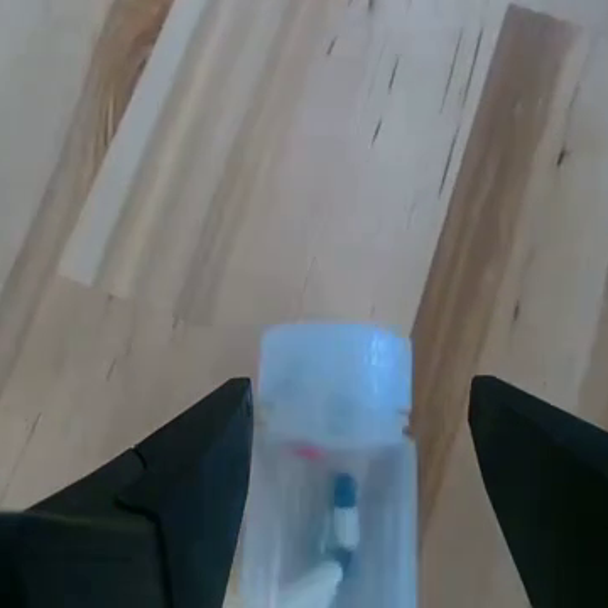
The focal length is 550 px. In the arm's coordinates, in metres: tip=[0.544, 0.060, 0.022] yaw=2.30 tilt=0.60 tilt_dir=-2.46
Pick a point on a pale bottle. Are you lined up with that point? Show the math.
Pale bottle: at (333, 443)
Going straight down, the gripper lands at: (371, 397)
Error right in the image: about -0.008 m
Error up in the image: about -0.009 m
Image right, in the arm's axes = (cos(yaw), sin(yaw)) = (cos(2.30), sin(2.30)) = (-0.666, 0.746)
Image up, in the arm's axes = (-sin(yaw), cos(yaw)) = (-0.746, -0.666)
Move = error right * image right + error up * image up = -0.008 * (-0.666, 0.746) + (-0.009) * (-0.746, -0.666) = (0.012, 0.000) m
Target = tip + move = (0.544, 0.060) + (0.012, 0.000) = (0.556, 0.060) m
Distance to move = sqrt(0.012^2 + 0.000^2) = 0.012 m
Lined up (within 0.02 m)? 0.012 < 0.02, so yes
